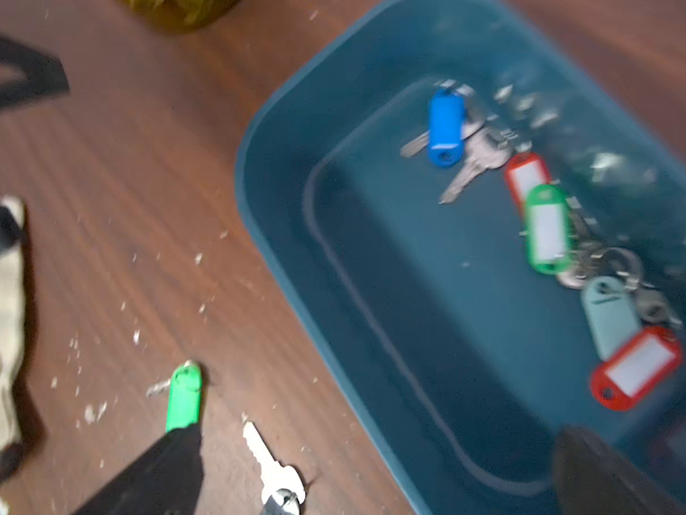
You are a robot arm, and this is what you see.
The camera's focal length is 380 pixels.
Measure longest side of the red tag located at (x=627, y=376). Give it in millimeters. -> Looks like 48 millimeters.
